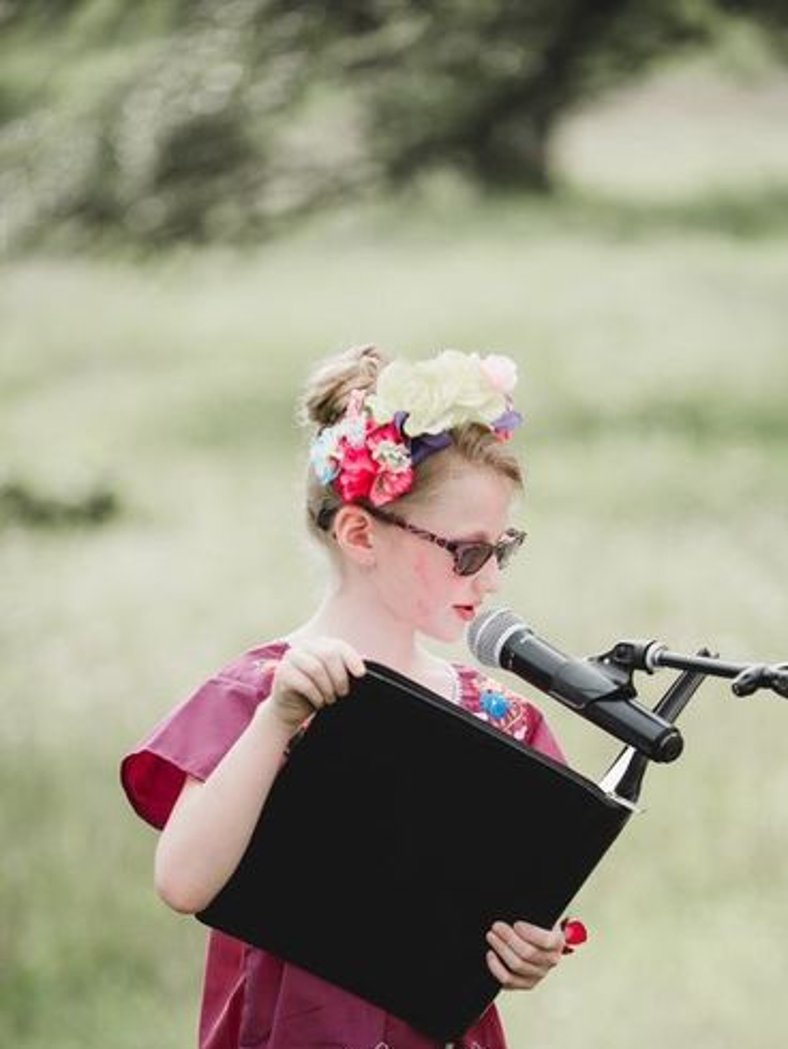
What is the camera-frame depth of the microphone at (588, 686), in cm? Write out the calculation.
Edges: (473, 622), (682, 743)
True size across the view ~ 20.3 cm
Apparent size = sqrt((682 - 473)**2 + (743 - 622)**2) = 241 px
Focal length ~ 5820 px
Distance from the camera = focal length * true size / apparent size = 5820 * 20.3 / 241 = 490.2 cm
